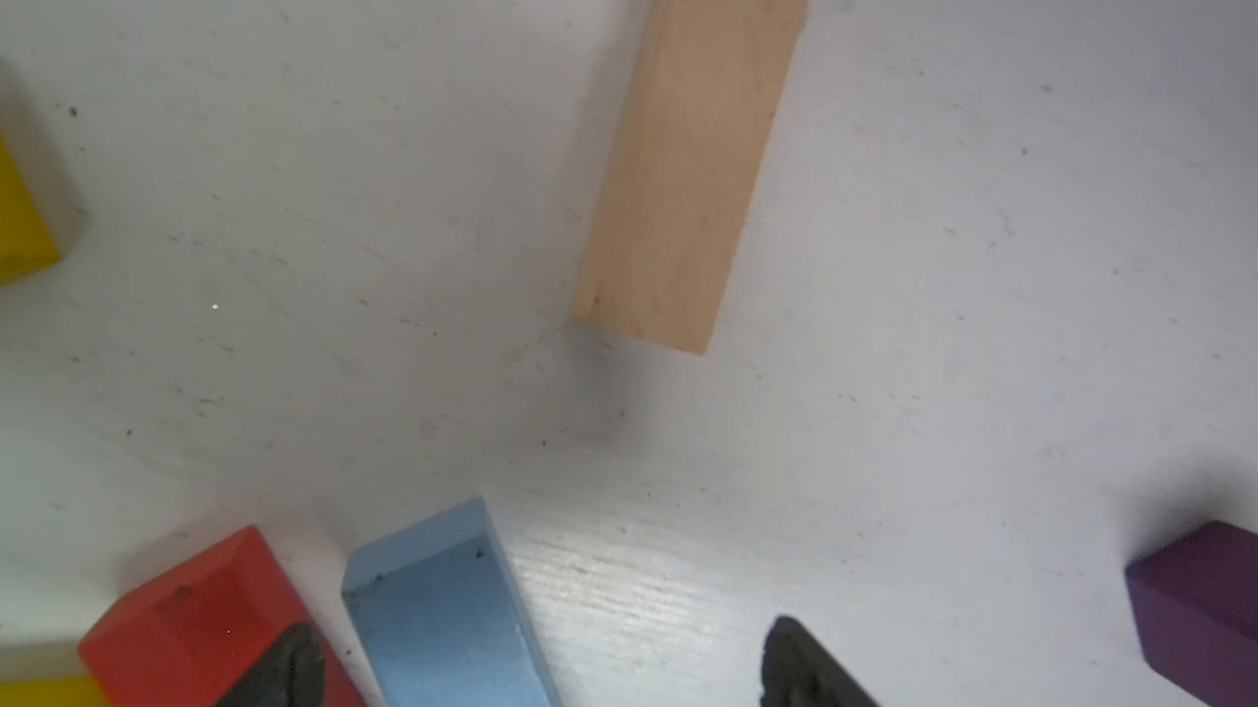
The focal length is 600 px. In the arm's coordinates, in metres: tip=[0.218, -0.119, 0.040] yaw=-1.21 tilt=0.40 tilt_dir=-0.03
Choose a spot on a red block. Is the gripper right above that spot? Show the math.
Red block: pixel (217, 638)
Spot straight below the gripper: (521, 552)
Error right in the picture: about -0.055 m
Error up in the picture: about -0.004 m
Picture right, in the arm's axes = (cos(yaw), sin(yaw)) = (cos(-1.21), sin(-1.21)) = (0.353, -0.936)
Picture up, in the arm's axes = (-sin(yaw), cos(yaw)) = (0.936, 0.353)
Move = error right * picture right + error up * picture up = -0.055 * (0.353, -0.936) + (-0.004) * (0.936, 0.353) = (-0.023, 0.050) m
Target = tip + move = (0.218, -0.119) + (-0.023, 0.050) = (0.195, -0.069) m
Distance to move = sqrt((-0.023)^2 + 0.050^2) = 0.055 m
Lined up (within 0.02 m)? 0.055 >= 0.02, so no
